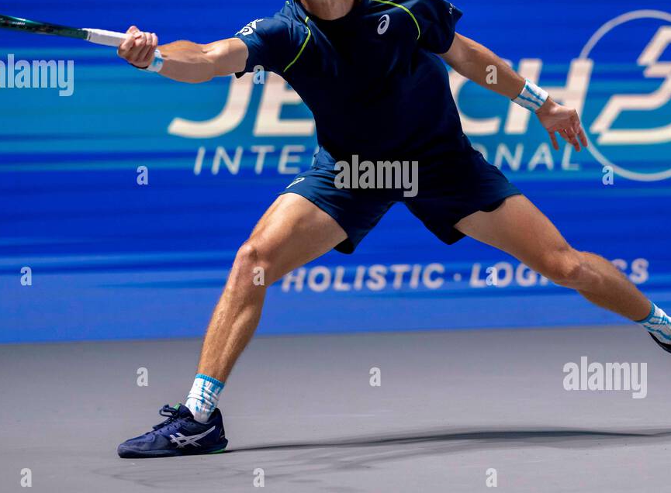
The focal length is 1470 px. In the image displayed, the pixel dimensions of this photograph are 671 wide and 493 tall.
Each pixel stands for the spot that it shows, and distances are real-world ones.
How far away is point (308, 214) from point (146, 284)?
273cm

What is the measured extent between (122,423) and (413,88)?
169 centimetres

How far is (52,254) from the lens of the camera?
757cm

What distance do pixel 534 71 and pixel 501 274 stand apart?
3.70ft

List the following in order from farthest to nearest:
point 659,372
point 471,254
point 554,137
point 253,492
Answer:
point 471,254 → point 659,372 → point 554,137 → point 253,492

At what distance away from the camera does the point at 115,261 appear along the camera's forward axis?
7.64 m

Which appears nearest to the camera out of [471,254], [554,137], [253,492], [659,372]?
[253,492]

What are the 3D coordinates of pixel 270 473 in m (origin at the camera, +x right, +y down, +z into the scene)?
(-0.21, 0.72, 4.70)

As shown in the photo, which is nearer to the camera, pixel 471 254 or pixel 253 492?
pixel 253 492

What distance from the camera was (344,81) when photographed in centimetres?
515

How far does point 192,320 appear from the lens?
7769mm

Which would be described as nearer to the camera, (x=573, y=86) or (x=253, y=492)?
(x=253, y=492)

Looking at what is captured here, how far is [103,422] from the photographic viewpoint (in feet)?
18.6

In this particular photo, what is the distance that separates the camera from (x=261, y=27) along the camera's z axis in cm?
502

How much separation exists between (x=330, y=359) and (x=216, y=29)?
1897 millimetres

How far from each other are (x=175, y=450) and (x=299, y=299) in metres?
2.90

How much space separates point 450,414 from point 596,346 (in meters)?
1.87

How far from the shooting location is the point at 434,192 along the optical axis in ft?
17.4

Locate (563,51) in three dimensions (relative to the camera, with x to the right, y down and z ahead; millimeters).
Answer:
(1257, -1076, 8071)

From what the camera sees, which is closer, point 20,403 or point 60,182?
point 20,403

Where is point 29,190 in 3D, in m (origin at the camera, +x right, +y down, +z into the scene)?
(-1.56, -0.29, 7.56)

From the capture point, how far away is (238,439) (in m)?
5.35

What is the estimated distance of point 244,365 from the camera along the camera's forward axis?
7.08m
